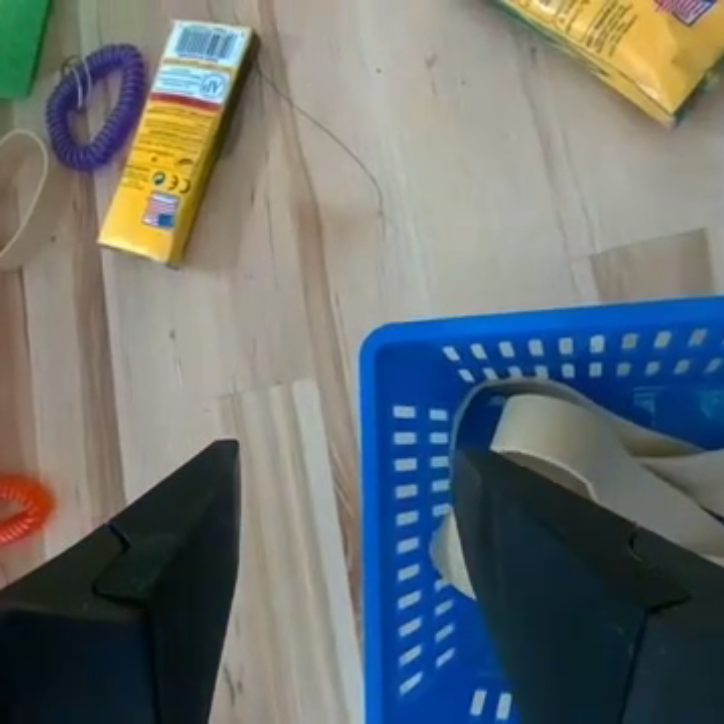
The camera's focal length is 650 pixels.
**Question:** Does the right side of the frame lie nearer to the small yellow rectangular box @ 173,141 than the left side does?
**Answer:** no

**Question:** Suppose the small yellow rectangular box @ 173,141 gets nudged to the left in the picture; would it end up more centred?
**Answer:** no

